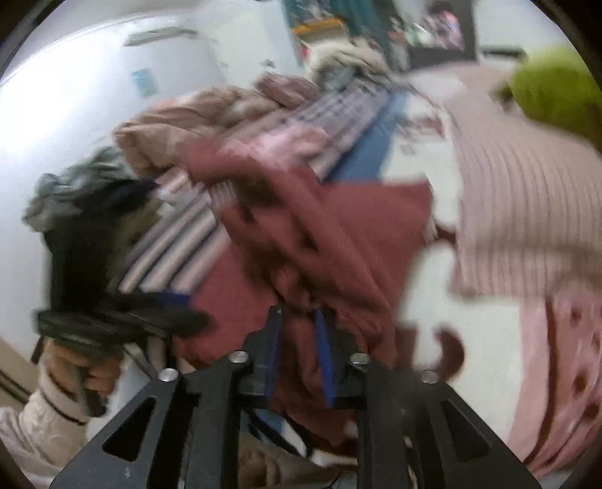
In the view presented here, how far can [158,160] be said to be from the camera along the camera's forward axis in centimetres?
68.0

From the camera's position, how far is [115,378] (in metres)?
0.148

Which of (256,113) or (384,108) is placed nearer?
(384,108)

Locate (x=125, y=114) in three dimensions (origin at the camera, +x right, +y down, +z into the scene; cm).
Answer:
(-186.6, -154.2, 164.9)

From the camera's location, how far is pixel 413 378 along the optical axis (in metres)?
0.066

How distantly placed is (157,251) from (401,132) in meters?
0.530

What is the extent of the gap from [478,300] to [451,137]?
1.237ft

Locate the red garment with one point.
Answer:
(339, 226)

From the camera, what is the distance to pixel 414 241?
18.8 centimetres

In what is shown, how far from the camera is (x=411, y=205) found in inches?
8.58

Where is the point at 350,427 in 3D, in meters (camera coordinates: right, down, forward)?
(0.033, 0.106, 0.113)

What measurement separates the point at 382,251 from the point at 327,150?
0.323m

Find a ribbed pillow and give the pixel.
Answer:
(527, 211)

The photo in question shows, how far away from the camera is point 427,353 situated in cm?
12.7

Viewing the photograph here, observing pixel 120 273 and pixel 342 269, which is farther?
pixel 120 273

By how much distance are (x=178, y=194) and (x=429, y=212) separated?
0.530 m

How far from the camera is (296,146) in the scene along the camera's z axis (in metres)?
0.404

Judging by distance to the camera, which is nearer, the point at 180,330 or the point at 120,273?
the point at 180,330

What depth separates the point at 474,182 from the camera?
19.0cm
